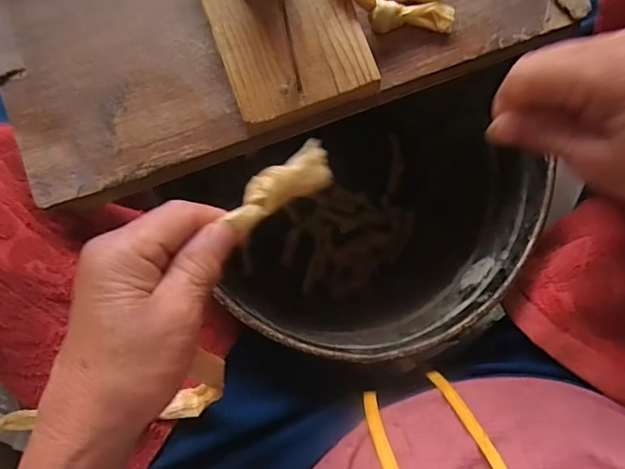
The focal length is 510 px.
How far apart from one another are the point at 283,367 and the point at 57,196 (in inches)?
7.96

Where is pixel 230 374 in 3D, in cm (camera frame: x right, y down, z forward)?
(-6.1, 10.4, 37.3)

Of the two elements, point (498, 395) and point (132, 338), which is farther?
point (498, 395)

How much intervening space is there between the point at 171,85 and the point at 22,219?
5.13 inches

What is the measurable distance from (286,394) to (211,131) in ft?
0.660

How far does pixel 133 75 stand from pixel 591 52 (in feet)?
0.867

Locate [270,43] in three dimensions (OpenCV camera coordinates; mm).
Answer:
(-26, -119, 316)

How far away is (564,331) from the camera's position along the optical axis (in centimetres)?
34.7

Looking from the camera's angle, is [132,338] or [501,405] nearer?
[132,338]

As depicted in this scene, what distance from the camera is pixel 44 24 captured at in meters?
0.332

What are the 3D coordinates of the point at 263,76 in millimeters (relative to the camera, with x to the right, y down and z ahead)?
(-31, -98, 315)

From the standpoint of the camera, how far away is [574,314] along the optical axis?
34.8cm

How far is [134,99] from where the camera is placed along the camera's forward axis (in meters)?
0.331

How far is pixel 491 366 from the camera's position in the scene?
1.248ft

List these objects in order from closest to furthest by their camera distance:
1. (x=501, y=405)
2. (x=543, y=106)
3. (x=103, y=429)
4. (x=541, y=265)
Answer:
(x=103, y=429) → (x=543, y=106) → (x=501, y=405) → (x=541, y=265)

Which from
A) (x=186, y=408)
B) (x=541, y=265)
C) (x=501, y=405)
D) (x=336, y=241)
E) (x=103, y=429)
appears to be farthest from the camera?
(x=336, y=241)

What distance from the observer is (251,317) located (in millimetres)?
345

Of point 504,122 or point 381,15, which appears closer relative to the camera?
point 504,122

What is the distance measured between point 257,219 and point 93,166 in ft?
0.444

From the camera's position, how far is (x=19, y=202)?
1.084 ft

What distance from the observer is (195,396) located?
0.350m

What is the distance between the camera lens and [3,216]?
31.5cm

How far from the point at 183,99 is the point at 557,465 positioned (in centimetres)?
30.5
